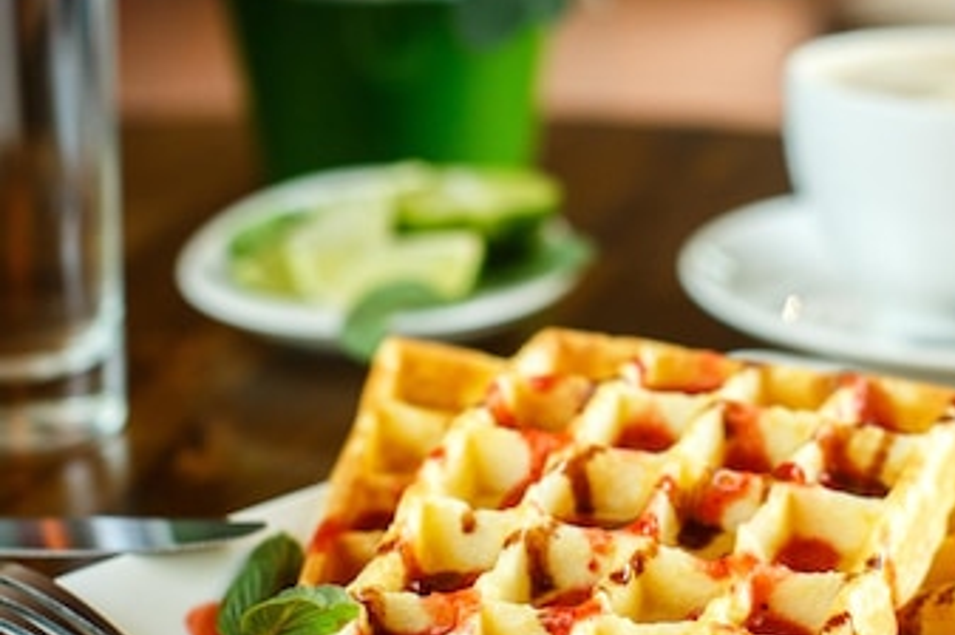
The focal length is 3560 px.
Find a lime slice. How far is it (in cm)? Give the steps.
Pixel: (375, 256)
Opposite edges: (281, 253), (483, 262)
Span in the image = sqrt((483 - 281)**2 + (262 - 253)**2) = 202 px
Real span ~ 5.6 cm
Depth = focal length * real span / span in the image = 3560 * 5.6 / 202 = 98.7 cm
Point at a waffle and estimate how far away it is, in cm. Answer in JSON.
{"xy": [607, 585], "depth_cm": 75.2}
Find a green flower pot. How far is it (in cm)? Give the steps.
Pixel: (378, 77)
Opposite edges: (239, 49), (539, 114)
Span in the image = sqrt((539 - 239)**2 + (114 - 49)**2) = 307 px
Real span ~ 9.8 cm
Depth = focal length * real span / span in the image = 3560 * 9.8 / 307 = 113.6 cm
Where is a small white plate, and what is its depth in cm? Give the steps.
Pixel: (327, 321)
Opposite edges: (179, 253), (568, 290)
Span in the image = sqrt((568 - 179)**2 + (290 - 253)**2) = 391 px
Real span ~ 10.9 cm
Depth = focal length * real span / span in the image = 3560 * 10.9 / 391 = 99.2 cm
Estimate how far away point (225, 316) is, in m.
0.99
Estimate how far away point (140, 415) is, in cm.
94.1
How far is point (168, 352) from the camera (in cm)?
99.7
